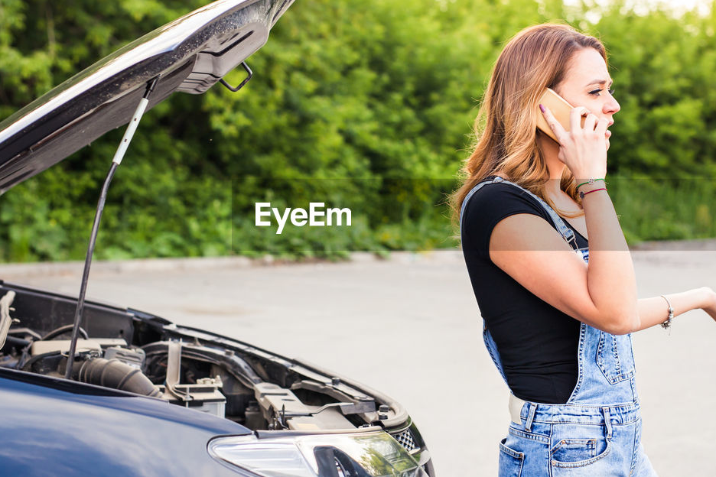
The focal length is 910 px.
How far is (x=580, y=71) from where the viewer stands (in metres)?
1.99

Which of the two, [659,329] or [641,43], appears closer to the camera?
[659,329]

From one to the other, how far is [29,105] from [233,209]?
46.4ft

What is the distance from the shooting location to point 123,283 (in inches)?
465

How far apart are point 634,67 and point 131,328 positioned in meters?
20.5

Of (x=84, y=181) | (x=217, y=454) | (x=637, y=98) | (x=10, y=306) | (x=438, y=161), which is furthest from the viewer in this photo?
(x=637, y=98)

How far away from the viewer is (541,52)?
6.61 feet

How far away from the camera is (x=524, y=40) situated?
206cm

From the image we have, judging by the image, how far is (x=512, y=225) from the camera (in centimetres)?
187

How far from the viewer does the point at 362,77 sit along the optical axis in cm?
1716

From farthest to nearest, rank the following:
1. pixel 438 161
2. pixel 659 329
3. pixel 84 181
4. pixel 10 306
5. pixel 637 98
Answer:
1. pixel 637 98
2. pixel 438 161
3. pixel 84 181
4. pixel 659 329
5. pixel 10 306

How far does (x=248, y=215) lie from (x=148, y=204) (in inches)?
72.3

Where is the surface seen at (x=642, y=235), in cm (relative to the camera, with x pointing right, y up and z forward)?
(659, 6, 2089)

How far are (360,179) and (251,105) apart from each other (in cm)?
297

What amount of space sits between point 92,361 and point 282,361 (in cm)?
79

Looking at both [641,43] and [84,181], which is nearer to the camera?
[84,181]

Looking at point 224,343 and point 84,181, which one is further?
point 84,181

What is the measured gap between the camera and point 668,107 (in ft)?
70.9

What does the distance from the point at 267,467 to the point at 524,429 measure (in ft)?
1.76

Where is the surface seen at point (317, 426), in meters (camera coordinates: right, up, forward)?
(-0.10, -0.47, 2.29)

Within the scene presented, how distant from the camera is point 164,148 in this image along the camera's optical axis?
51.8 feet

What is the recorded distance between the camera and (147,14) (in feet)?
46.3

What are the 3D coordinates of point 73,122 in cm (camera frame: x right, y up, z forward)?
(-62, 25, 199)
